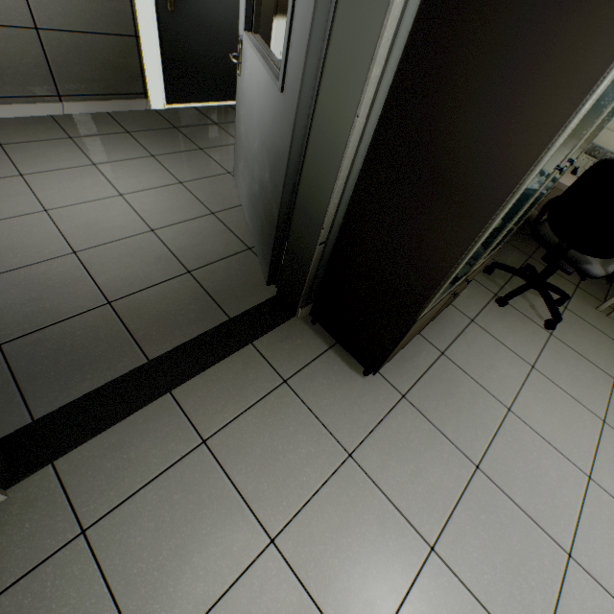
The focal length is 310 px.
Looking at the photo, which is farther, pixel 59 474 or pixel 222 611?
pixel 59 474

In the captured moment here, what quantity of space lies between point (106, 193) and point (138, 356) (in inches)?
61.0

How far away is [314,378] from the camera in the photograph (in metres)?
1.76

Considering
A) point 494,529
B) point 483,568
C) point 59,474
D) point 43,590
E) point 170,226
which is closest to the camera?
point 43,590

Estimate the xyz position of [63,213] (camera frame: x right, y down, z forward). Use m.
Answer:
(-1.71, -0.66, 2.16)

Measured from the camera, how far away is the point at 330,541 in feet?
4.22

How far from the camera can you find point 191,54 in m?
3.42

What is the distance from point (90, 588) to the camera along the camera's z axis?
106 cm

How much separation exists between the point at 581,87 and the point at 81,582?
2.08 meters

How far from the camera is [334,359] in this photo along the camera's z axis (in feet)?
6.15

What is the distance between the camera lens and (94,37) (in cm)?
283

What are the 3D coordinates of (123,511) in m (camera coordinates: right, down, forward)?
(-0.72, 0.80, 1.20)

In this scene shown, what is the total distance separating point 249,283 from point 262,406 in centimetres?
88

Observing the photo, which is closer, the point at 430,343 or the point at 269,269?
the point at 269,269

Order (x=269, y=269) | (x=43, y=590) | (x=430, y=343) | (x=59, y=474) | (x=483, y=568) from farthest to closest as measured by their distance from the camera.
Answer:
1. (x=430, y=343)
2. (x=269, y=269)
3. (x=483, y=568)
4. (x=59, y=474)
5. (x=43, y=590)

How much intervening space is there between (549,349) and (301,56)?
2.56 metres

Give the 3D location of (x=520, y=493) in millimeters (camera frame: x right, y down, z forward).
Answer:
(1107, 968, 1592)

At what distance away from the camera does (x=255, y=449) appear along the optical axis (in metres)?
1.45

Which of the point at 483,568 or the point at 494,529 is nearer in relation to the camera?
the point at 483,568

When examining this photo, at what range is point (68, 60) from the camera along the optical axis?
9.22ft

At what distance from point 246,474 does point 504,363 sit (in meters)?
1.87

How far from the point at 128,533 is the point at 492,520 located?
5.29 ft

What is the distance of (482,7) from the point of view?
788mm
